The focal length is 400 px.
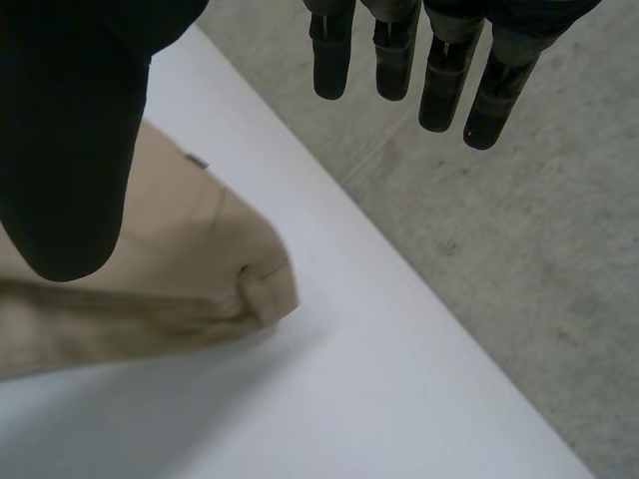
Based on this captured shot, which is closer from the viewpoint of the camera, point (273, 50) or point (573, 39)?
point (573, 39)

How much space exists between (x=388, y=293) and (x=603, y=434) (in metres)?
0.382

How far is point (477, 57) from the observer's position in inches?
23.10

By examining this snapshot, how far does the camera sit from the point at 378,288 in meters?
0.530

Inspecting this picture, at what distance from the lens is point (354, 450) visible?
0.982 ft

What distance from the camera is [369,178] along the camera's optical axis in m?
0.690

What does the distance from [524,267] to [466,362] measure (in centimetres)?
17.1

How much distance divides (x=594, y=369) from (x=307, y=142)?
1.921 ft

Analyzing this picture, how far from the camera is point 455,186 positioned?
0.624 metres

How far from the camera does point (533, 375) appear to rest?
602mm

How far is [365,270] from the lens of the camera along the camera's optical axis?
54.6 cm

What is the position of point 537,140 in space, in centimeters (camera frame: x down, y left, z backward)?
(-13.9, -32.0, -56.4)

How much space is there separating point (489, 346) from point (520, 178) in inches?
10.59

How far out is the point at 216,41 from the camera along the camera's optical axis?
2.654 ft

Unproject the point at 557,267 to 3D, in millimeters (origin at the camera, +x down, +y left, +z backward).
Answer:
(46, -353, -570)

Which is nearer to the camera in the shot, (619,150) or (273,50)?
(619,150)

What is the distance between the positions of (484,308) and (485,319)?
0.71 inches

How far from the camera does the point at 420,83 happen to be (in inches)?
24.78

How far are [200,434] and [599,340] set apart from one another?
57.2 centimetres

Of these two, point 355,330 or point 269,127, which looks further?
point 269,127

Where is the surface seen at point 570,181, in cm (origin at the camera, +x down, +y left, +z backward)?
(-7.8, -35.9, -55.1)
